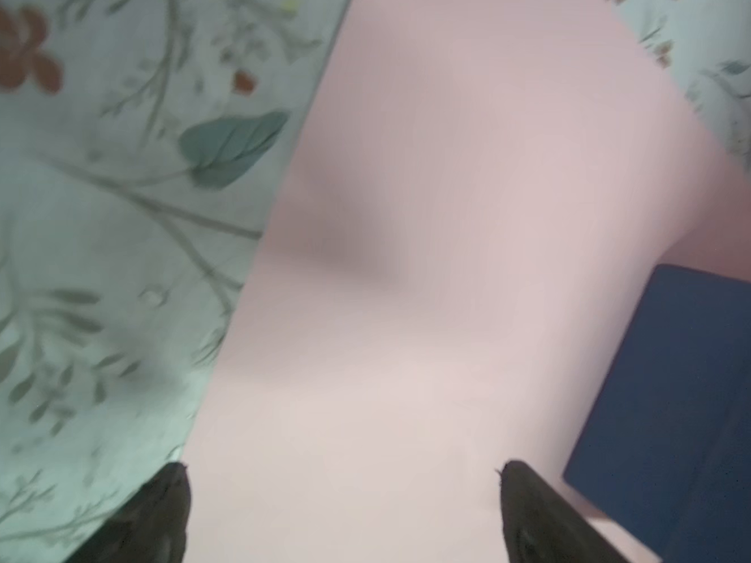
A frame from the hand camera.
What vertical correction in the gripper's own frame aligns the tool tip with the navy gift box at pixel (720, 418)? The gripper should go 4.3 cm down.
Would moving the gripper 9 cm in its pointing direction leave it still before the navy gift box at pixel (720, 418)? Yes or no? No
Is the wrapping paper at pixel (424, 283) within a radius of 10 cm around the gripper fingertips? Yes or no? Yes
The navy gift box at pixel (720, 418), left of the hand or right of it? Looks like right.
